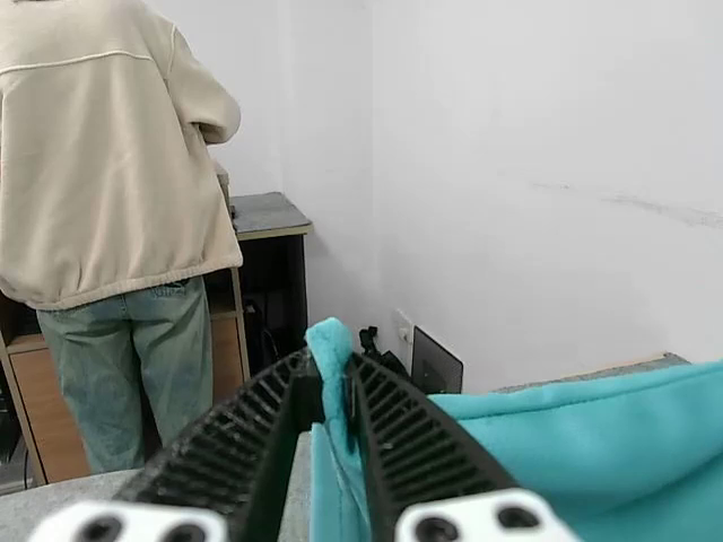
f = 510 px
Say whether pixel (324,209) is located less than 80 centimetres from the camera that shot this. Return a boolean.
False
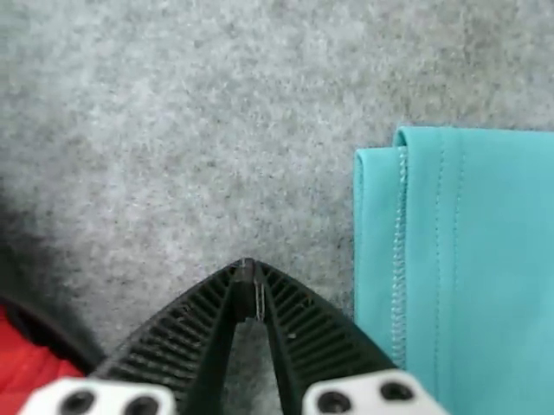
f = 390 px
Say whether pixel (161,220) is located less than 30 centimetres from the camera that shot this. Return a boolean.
True
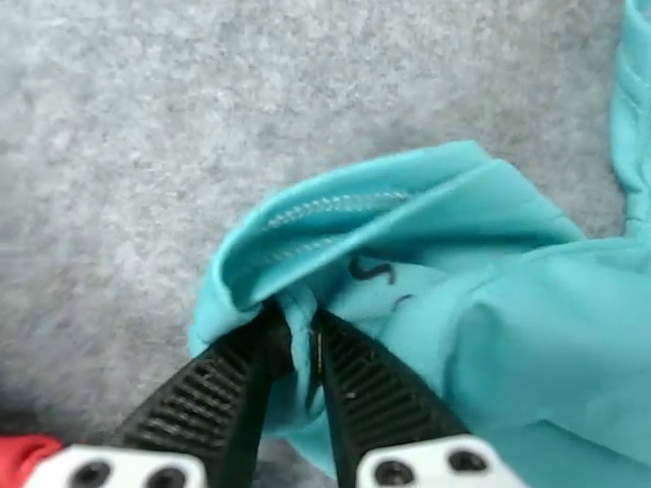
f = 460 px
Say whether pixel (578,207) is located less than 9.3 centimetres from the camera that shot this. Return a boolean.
False
